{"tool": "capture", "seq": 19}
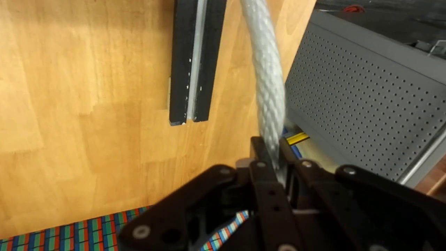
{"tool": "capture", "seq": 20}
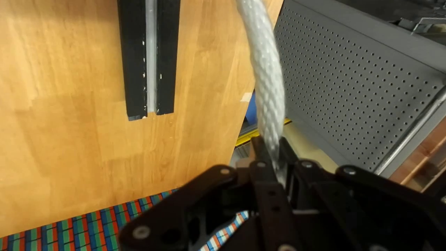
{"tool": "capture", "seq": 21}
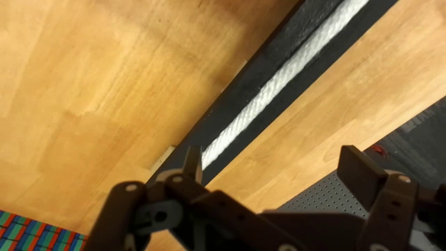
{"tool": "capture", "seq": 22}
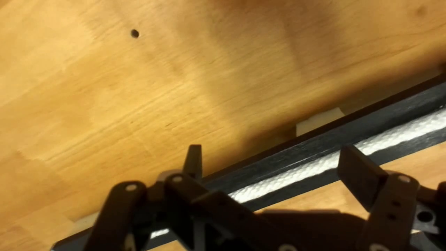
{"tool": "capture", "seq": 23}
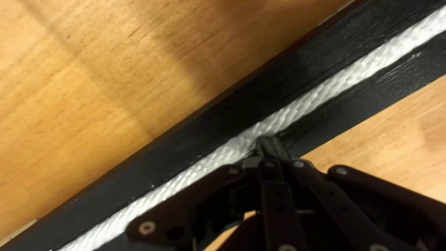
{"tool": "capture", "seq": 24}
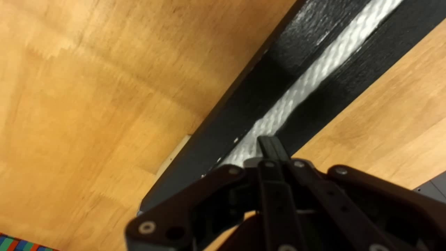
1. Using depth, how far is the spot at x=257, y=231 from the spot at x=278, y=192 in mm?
18
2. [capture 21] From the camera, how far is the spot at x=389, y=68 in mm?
329
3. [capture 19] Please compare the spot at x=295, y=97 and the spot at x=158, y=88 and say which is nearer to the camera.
spot at x=158, y=88
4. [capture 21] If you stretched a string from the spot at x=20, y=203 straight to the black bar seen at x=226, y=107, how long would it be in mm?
420
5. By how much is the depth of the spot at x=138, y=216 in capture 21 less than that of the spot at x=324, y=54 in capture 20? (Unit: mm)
883
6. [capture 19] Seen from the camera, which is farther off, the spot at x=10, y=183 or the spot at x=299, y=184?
spot at x=10, y=183
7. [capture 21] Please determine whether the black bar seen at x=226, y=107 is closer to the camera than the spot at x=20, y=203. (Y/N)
Y.
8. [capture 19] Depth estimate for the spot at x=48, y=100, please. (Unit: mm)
375
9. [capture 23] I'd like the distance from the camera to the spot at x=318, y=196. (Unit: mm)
95
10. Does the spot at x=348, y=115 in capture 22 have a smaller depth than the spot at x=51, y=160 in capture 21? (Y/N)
Y.
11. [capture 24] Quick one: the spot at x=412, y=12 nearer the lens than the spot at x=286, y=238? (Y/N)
N.
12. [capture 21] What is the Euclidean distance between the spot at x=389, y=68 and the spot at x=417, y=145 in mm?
1440
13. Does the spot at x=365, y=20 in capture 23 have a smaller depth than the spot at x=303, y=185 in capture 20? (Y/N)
N.
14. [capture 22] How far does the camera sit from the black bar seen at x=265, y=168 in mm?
282
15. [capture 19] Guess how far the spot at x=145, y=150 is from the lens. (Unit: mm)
510
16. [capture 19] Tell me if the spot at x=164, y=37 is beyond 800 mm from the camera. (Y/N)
N.
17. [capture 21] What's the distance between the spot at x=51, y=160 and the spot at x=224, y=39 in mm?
316
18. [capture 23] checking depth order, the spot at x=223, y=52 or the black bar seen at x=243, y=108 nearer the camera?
black bar seen at x=243, y=108
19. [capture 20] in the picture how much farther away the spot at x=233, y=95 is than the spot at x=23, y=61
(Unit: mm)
212
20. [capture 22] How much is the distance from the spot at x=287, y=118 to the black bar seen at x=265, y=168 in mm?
72
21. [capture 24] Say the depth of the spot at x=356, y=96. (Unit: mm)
159
